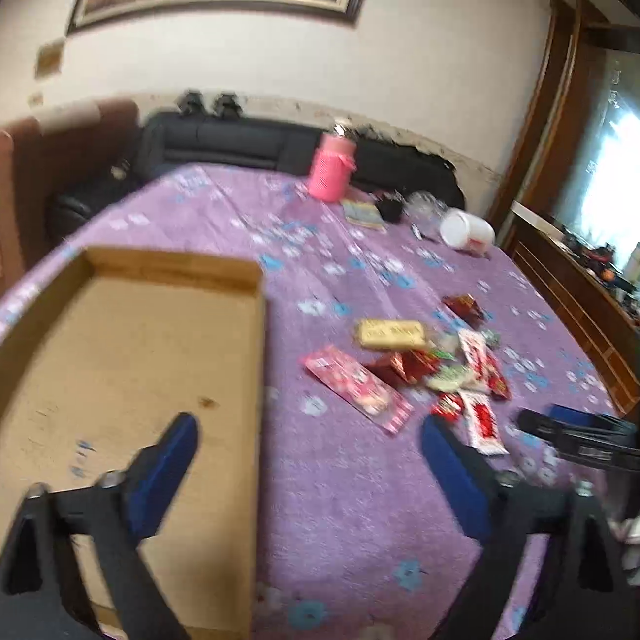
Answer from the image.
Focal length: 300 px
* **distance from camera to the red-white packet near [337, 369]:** 10.4 inches
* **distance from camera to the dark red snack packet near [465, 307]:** 14.5 inches
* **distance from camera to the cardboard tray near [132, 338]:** 9.0 inches
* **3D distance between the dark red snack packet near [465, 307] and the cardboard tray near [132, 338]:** 15.4 inches
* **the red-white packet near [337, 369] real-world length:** 4.0 inches
